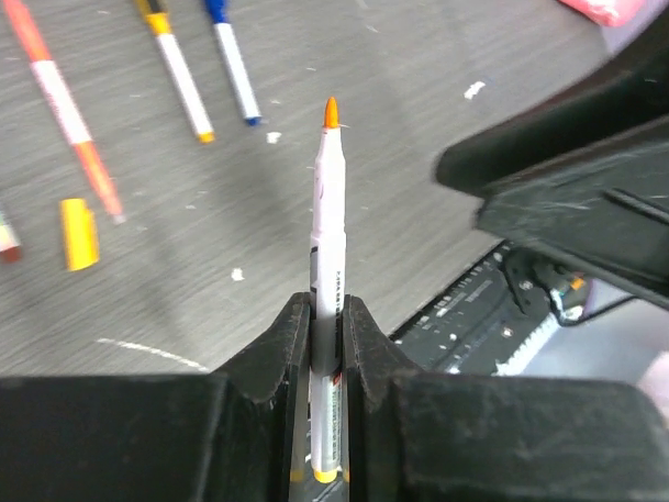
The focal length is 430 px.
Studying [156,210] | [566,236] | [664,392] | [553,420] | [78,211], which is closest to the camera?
[553,420]

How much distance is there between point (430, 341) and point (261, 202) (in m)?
0.203

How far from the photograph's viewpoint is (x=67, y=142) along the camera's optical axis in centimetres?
25.5

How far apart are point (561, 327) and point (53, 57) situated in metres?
0.545

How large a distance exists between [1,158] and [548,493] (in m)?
0.299

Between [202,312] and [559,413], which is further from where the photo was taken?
[202,312]

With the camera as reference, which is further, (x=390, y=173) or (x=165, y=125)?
(x=390, y=173)

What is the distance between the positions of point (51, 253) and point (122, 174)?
6.3 cm

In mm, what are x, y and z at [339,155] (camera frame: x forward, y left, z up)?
(110, -1, 24)

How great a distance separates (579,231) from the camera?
12.6 centimetres

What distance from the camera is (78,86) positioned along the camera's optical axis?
0.849ft

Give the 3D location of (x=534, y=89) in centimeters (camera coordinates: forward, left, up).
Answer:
(49.4, -22.9, 18.5)

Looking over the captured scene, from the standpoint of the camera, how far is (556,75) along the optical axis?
517mm

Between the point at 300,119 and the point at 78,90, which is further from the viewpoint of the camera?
the point at 300,119

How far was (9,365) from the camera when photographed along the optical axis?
0.237 m

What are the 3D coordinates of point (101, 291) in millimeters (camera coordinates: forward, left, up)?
(262, 144, -25)

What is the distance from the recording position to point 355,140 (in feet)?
1.193

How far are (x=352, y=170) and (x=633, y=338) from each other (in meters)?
0.498

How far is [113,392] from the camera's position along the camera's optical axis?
0.034 m

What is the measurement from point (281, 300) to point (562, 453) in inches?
11.82

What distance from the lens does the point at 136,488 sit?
1.16 inches

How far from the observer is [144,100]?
27.8 cm

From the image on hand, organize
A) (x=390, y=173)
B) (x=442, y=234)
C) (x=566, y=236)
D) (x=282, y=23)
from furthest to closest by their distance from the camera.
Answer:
(x=442, y=234)
(x=390, y=173)
(x=282, y=23)
(x=566, y=236)
